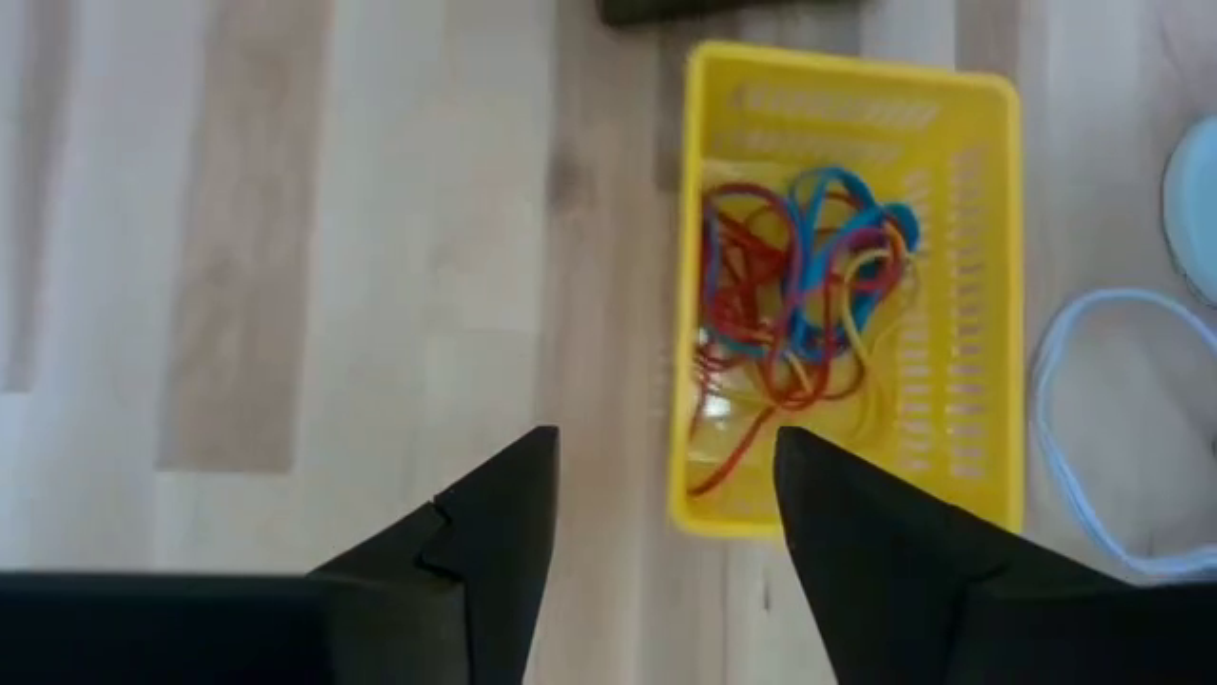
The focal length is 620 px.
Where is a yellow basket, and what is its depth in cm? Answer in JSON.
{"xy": [792, 113], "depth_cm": 22.3}
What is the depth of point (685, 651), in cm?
23.5
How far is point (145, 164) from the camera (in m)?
0.230
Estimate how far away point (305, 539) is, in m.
0.224
